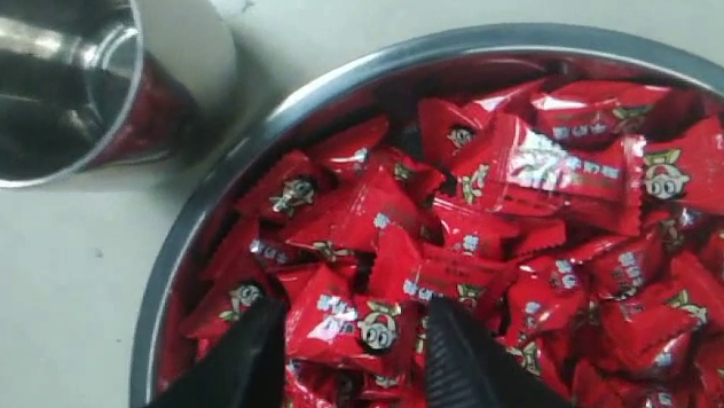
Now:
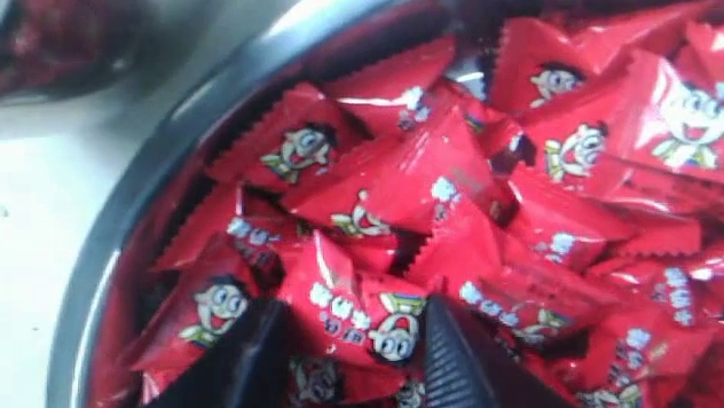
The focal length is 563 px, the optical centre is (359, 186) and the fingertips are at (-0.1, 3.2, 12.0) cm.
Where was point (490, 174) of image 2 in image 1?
[416, 205]
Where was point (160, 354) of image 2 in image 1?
[206, 328]
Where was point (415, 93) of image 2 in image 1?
[363, 153]
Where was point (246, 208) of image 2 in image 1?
[261, 233]
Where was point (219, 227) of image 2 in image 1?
[244, 246]
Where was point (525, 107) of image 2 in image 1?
[448, 155]
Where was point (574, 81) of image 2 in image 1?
[471, 135]
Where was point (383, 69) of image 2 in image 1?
[345, 138]
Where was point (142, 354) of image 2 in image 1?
[194, 328]
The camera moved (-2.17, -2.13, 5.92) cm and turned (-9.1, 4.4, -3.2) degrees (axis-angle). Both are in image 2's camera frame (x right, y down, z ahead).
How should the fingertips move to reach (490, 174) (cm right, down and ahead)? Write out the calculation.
In image 1: (416, 205)
Lens distortion: small
Corrected for the turn = (416, 205) rotated by (9.1, -4.4, 3.2) degrees = (374, 117)
Parallax in x = 374 - 490 = -116 px
Pixels from centre = 374 - 359 = 15 px
Depth = (focal length × move right - pixels from centre × move ahead) / parallax = (563 × (-2.17) - 15 × 5.92) / (-116) = (-1221.71 - 88.8) / (-116) = -1310.51 / (-116) = 11.3 cm
Right of the camera = (x - centre x) × depth / focal length = (490 - 359) × 11.3 / 563 = 2.6 cm
Down from the camera = (y - centre y) × depth / focal length = (174 - 186) × 11.3 / 563 = -0.2 cm
From the fingertips = (right, down, depth) - fingertips = (2.6, -0.2, 11.3) - (-0.1, 3.2, 12.0) = (2.7, -3.4, -0.7) cm
Would the fingertips close on that exact spot? no
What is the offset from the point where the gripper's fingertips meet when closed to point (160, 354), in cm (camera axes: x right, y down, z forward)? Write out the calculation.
In image 1: (206, 328)
Lens distortion: small
Corrected for the turn = (206, 328) rotated by (9.1, -4.4, 3.2) degrees = (158, 228)
Parallax in y = 228 - 354 = -126 px
Pixels from centre = 228 - 186 = 42 px
Depth = (focal length × move down - pixels from centre × move ahead) / parallax = (563 × (-2.13) - 42 × 5.92) / (-126) = (-1199.19 - 248.64) / (-126) = -1447.83 / (-126) = 11.5 cm
Right of the camera = (x - centre x) × depth / focal length = (160 - 359) × 11.5 / 563 = -4.1 cm
Down from the camera = (y - centre y) × depth / focal length = (354 - 186) × 11.5 / 563 = 3.4 cm
From the fingertips = (right, down, depth) - fingertips = (-4.1, 3.4, 11.5) - (-0.1, 3.2, 12.0) = (-4.0, 0.2, -0.5) cm
Would the fingertips close on that exact spot? maybe
